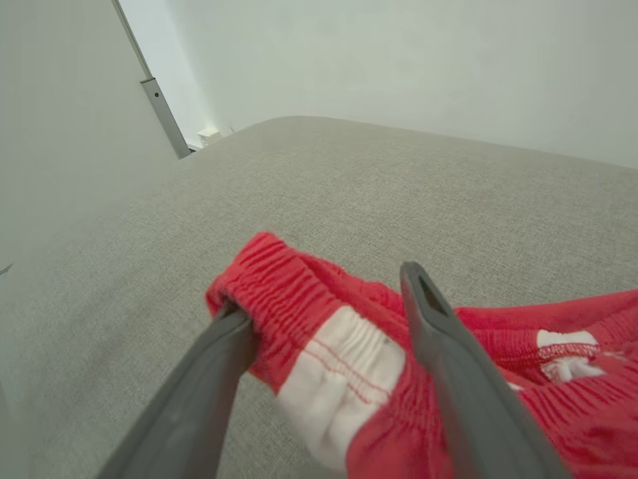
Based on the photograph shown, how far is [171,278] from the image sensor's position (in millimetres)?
288

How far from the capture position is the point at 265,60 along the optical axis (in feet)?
2.663

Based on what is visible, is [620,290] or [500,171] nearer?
[620,290]

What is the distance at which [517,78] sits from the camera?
0.455 meters

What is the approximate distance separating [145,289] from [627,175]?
0.406 meters

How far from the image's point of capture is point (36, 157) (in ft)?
2.653

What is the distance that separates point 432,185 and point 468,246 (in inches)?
3.53

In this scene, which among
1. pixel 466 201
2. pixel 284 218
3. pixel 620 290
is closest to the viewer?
pixel 620 290

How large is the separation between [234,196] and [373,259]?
8.45 inches

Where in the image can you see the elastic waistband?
(320,346)

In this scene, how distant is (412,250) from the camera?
0.222 m

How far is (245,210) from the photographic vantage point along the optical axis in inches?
13.62

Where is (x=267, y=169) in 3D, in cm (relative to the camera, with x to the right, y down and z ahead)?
(-6.4, -8.7, 42.4)

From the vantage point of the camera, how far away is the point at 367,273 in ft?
0.715

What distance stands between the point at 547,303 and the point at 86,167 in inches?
44.97

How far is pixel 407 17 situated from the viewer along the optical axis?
20.64 inches

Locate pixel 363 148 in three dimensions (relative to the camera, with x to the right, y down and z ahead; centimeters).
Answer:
(5.5, -11.1, 39.8)

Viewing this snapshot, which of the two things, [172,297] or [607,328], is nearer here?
[607,328]
